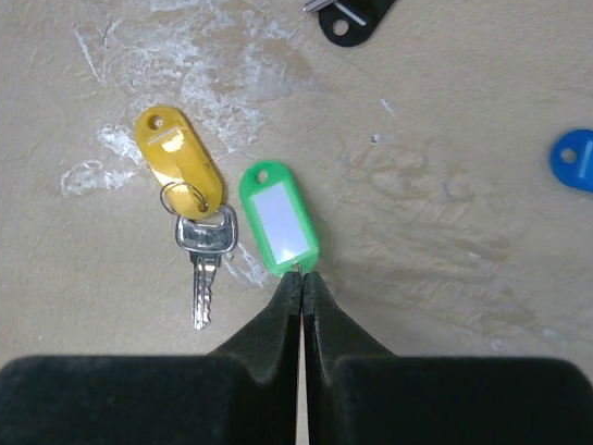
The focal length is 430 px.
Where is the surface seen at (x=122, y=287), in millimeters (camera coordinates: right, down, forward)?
(-75, 28, 185)

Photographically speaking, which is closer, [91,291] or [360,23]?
[360,23]

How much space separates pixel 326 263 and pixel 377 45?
0.086 metres

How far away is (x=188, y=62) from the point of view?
0.565 feet

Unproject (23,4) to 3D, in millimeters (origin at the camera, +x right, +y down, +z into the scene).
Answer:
(-112, -90, 179)

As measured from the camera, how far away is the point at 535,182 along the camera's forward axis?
0.159m

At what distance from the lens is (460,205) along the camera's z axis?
0.535 ft

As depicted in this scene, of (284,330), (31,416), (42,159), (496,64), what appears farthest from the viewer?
(42,159)

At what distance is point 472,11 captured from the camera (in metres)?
0.157

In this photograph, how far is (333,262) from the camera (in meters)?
0.172

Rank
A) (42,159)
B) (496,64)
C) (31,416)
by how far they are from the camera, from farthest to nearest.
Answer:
(42,159), (496,64), (31,416)

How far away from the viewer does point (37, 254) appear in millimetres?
188

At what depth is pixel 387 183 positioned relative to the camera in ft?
0.545

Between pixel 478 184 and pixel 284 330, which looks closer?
pixel 284 330

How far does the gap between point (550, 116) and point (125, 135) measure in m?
0.166

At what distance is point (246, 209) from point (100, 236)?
0.066m

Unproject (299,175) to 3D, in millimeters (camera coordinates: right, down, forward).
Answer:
(1, -18, 170)

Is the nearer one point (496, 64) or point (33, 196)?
point (496, 64)

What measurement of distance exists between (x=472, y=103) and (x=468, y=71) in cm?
1.2

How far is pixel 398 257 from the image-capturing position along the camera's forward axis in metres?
0.168

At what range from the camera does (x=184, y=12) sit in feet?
0.560

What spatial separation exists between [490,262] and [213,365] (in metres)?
0.154
